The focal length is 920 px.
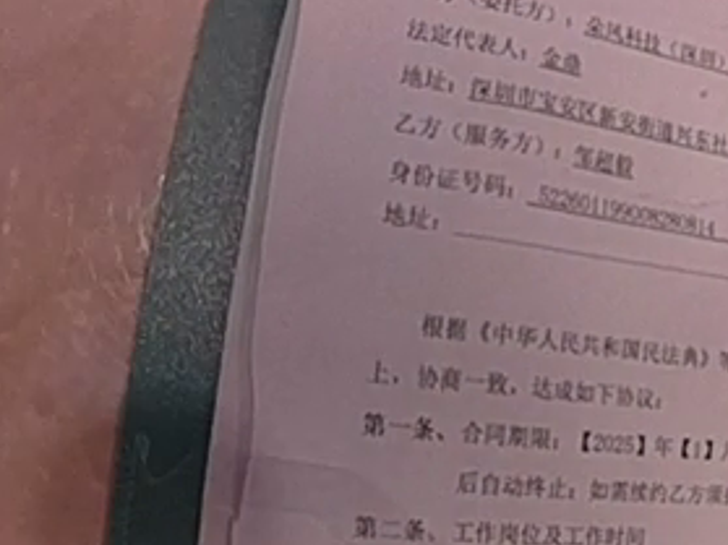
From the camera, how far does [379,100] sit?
161mm

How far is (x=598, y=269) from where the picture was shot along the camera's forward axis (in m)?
0.17

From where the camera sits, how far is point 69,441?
5.77 inches

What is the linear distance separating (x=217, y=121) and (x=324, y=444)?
0.06 meters

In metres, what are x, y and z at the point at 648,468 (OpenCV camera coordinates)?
(0.053, 0.036, 0.164)

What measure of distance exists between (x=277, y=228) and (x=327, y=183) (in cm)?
1.2

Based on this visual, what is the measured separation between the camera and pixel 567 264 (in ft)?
0.54

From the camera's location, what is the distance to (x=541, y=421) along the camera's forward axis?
0.527 feet

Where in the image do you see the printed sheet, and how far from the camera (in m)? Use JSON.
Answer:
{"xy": [721, 348], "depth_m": 0.169}

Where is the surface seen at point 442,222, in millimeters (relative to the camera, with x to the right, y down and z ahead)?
(14, -9, 161)

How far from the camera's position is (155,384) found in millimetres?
150

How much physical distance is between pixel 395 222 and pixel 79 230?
0.05 metres

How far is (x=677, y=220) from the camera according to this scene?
17.1 cm

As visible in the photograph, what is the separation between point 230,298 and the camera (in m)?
0.15

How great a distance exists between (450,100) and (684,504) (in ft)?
0.29
